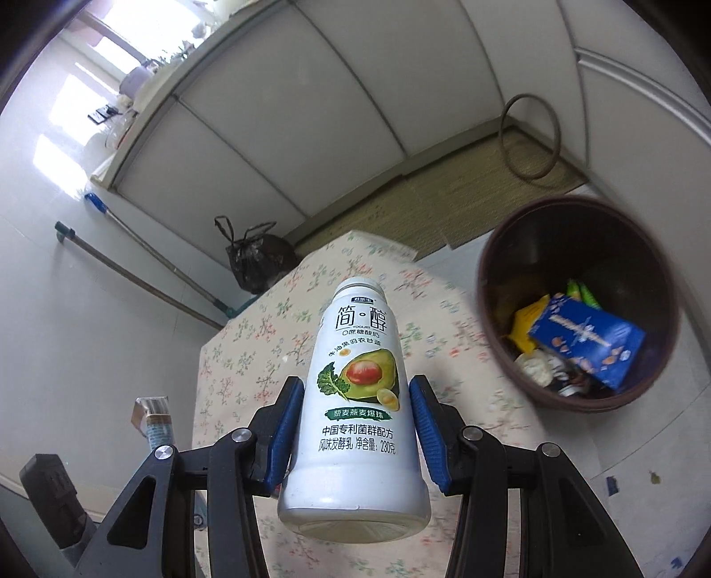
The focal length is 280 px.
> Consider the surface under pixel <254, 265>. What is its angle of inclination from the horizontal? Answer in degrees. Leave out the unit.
65
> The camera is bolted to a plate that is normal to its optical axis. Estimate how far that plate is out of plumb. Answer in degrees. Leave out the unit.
46
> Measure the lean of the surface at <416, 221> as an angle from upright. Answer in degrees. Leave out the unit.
90
